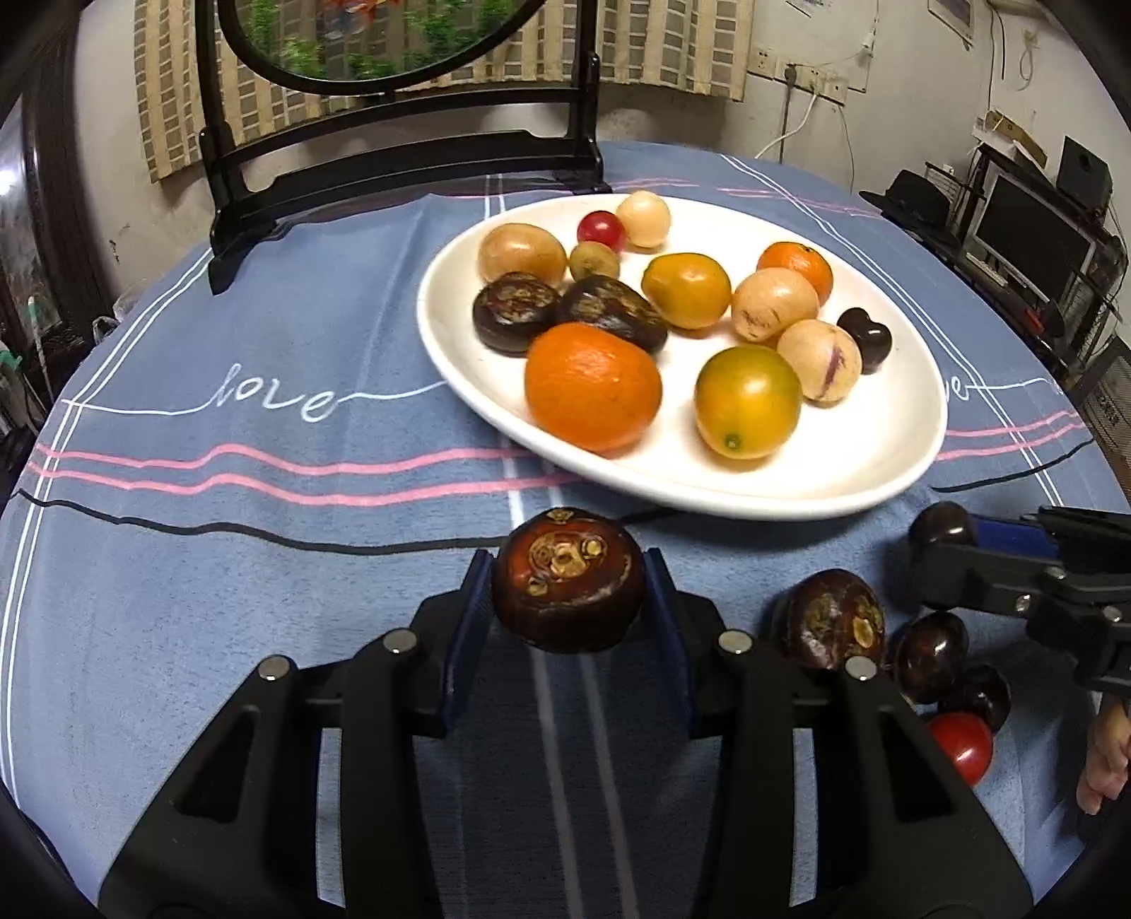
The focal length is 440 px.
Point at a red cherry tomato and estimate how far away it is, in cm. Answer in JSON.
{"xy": [599, 227], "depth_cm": 22.8}
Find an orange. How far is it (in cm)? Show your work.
Position in the image: (594, 390)
Endpoints: (527, 357), (653, 419)
Size in the image = sqrt((653 - 527)^2 + (419 - 357)^2) = 140 px
True size ≈ 4.3 cm
Depth = focal length * true size / size in the image = 440 * 4.3 / 140 = 13.5 cm
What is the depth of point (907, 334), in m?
0.176
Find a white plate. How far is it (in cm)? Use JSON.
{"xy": [854, 454], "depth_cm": 15.1}
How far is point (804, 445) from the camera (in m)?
0.155
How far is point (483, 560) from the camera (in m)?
0.111
